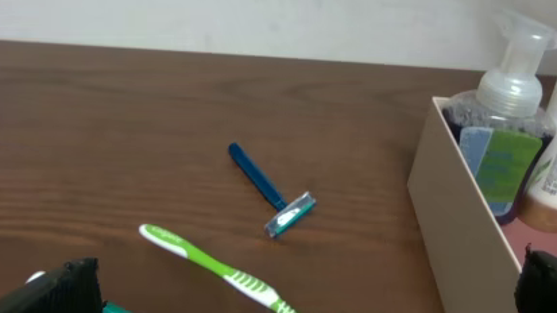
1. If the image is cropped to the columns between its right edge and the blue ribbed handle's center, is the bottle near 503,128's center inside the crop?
yes
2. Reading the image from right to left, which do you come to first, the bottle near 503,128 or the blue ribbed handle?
the bottle
